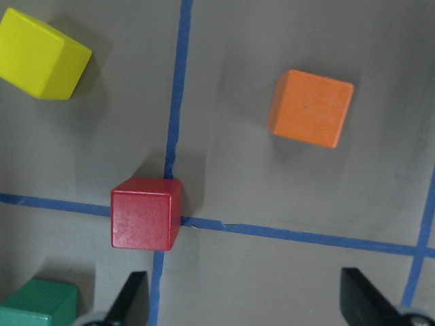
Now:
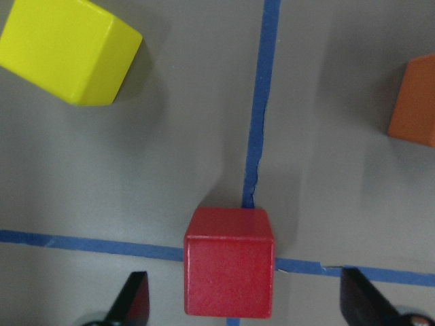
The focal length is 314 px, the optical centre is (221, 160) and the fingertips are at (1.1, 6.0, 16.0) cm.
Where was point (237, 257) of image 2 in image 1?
[148, 206]
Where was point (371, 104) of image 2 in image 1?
[254, 106]
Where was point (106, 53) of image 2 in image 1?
[60, 64]
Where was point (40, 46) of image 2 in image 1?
[14, 58]
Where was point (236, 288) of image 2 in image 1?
[147, 228]
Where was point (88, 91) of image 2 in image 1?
[47, 89]
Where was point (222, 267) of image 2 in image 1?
[137, 213]
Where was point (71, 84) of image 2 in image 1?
[35, 84]
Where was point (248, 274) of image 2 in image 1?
[155, 218]
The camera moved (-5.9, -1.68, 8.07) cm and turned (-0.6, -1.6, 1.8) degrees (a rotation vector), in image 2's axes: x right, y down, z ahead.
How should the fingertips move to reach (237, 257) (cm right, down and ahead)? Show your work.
Same point in image 1: (148, 206)
Lens distortion: small
Without the rotation = (148, 206) rotated by (0.6, 1.6, -1.8) degrees = (159, 204)
Shift in x = 159 - 237 = -78 px
Pixels from centre = 159 - 221 = -62 px
Depth = (focal length × move right - pixels from centre × move ahead) / shift = (314 × (-5.9) - (-62) × 8.07) / (-78) = (-1852.6 - (-500.34)) / (-78) = -1352.26 / (-78) = 17.3 cm
Right of the camera = (x - centre x) × depth / focal length = (237 - 221) × 17.3 / 314 = 0.9 cm
Down from the camera = (y - centre y) × depth / focal length = (257 - 160) × 17.3 / 314 = 5.3 cm
Offset = (right, down, depth) - fingertips = (0.9, 5.3, 17.3) - (1.1, 6.0, 16.0) = (-0.2, -0.7, 1.3) cm
Between the fingers? maybe
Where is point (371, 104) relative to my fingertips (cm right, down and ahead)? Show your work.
Same point in image 1: (254, 106)
Lens distortion: small
Without the rotation = (254, 106) rotated by (0.6, 1.6, -1.8) degrees = (261, 101)
Shift in x = 261 - 371 = -110 px
Pixels from centre = 261 - 221 = 40 px
Depth = (focal length × move right - pixels from centre × move ahead) / shift = (314 × (-5.9) - 40 × 8.07) / (-110) = (-1852.6 - 322.8) / (-110) = -2175.4 / (-110) = 19.8 cm
Right of the camera = (x - centre x) × depth / focal length = (371 - 221) × 19.8 / 314 = 9.5 cm
Down from the camera = (y - centre y) × depth / focal length = (104 - 160) × 19.8 / 314 = -3.5 cm
Offset = (right, down, depth) - fingertips = (9.5, -3.5, 19.8) - (1.1, 6.0, 16.0) = (8.4, -9.5, 3.8) cm
Between the fingers? no
